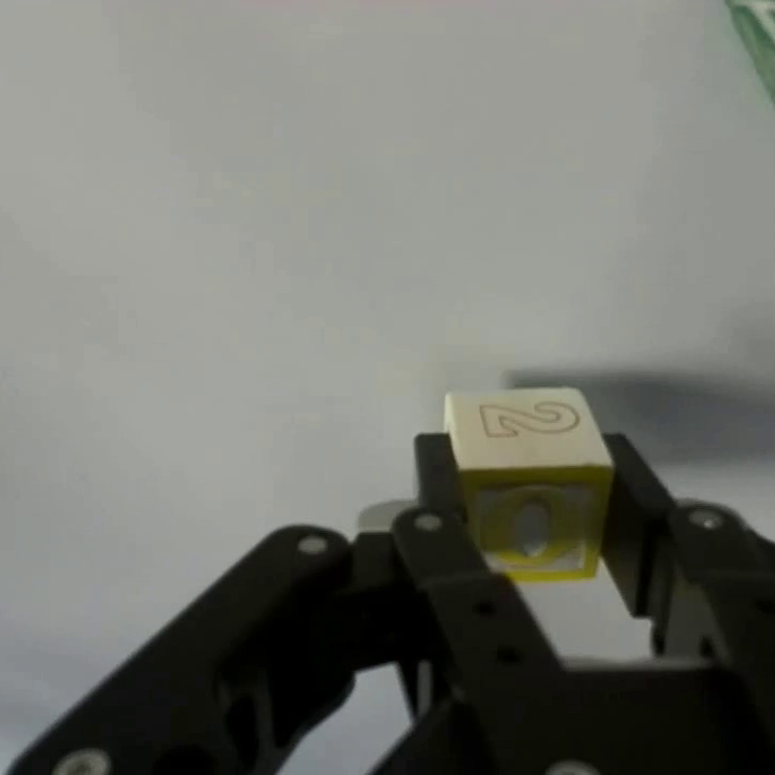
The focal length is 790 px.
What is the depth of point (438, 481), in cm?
14.5
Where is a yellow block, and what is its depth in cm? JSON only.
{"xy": [532, 455], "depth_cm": 15.1}
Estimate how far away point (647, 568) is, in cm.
13.6
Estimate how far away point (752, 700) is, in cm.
8.1
